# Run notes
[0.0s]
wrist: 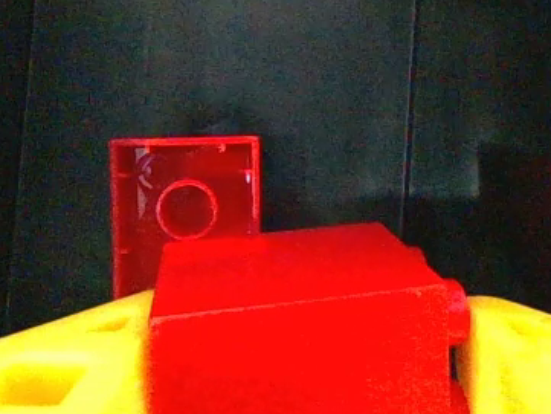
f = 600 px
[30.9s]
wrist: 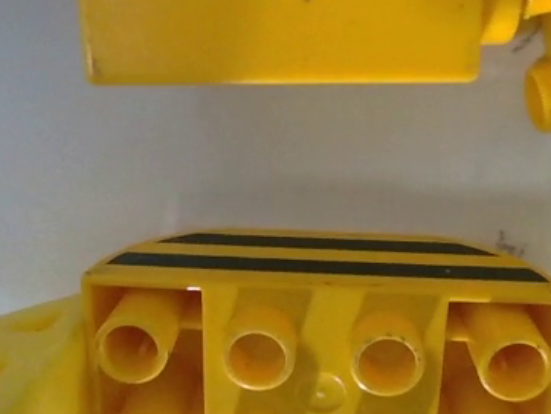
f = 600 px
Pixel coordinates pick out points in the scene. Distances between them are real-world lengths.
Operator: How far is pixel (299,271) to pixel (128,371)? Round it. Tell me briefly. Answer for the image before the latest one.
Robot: That's roughly 3cm.
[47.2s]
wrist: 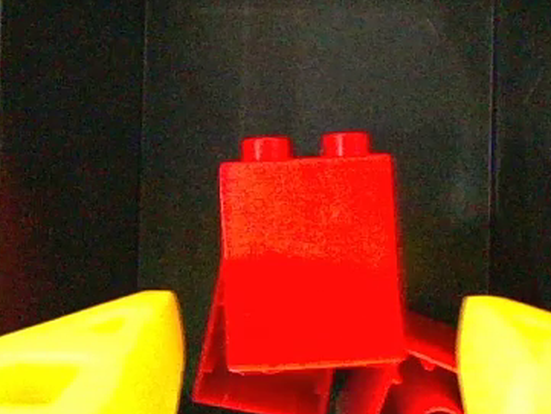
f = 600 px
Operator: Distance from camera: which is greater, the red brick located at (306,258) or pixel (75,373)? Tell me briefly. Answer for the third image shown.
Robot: My answer is the red brick located at (306,258).
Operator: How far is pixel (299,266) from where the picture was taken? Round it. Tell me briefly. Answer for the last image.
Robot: It's roughly 11cm from the lens.
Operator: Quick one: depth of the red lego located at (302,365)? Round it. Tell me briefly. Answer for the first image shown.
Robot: Depth: 8cm.
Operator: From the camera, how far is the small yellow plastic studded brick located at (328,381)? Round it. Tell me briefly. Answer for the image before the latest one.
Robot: I'd say 8cm.
